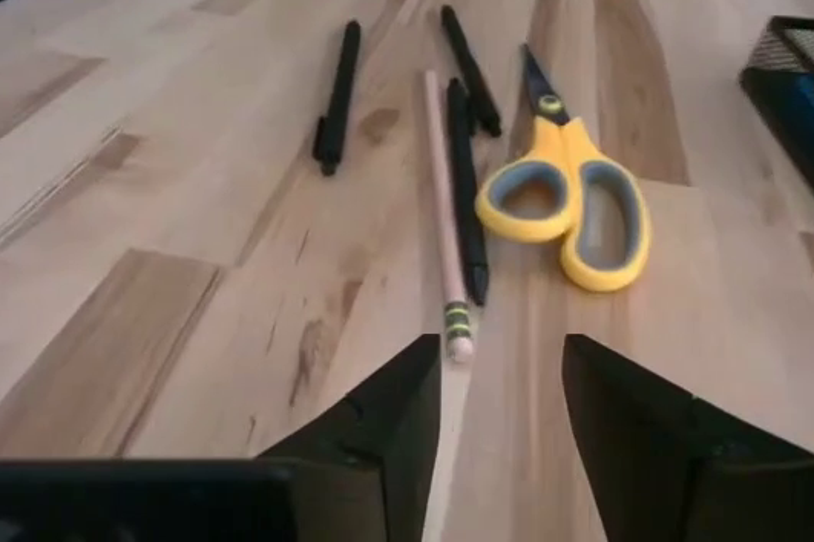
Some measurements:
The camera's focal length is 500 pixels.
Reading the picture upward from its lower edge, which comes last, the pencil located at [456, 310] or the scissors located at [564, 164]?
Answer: The scissors
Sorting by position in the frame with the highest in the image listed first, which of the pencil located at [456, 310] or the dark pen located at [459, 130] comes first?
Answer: The dark pen
